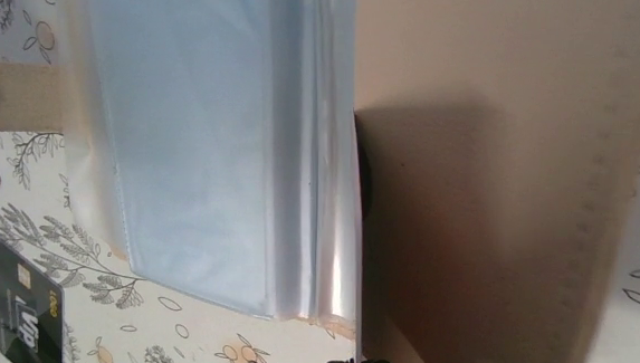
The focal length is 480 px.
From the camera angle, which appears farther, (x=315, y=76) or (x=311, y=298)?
(x=311, y=298)

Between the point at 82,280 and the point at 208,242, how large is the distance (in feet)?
0.309

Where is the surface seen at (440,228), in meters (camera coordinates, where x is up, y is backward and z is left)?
(-0.010, -0.104, -0.027)

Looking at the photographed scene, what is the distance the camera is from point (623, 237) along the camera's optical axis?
91 mm

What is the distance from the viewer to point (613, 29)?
0.268 ft

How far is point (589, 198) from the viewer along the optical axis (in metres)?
0.090

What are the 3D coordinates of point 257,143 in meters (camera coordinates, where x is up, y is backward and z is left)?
(0.009, -0.122, 0.015)

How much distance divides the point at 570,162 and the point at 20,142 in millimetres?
196

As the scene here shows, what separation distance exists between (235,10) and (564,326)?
10.3 centimetres

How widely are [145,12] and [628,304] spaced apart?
134 millimetres

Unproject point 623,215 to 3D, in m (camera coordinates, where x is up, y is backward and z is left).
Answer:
(-0.007, -0.090, -0.060)

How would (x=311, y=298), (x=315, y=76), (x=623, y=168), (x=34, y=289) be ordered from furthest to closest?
(x=34, y=289)
(x=311, y=298)
(x=315, y=76)
(x=623, y=168)

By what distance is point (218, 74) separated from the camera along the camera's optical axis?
0.123 meters

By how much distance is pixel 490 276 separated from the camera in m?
0.101

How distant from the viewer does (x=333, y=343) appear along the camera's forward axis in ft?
0.460

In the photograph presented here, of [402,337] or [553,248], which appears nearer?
[553,248]

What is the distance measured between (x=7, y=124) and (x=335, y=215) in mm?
116

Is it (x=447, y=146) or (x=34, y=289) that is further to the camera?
(x=34, y=289)

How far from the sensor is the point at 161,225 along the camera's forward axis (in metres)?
0.149

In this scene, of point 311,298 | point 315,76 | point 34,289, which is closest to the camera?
point 315,76

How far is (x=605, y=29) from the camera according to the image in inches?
3.24

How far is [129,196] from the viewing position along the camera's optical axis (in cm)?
15.1
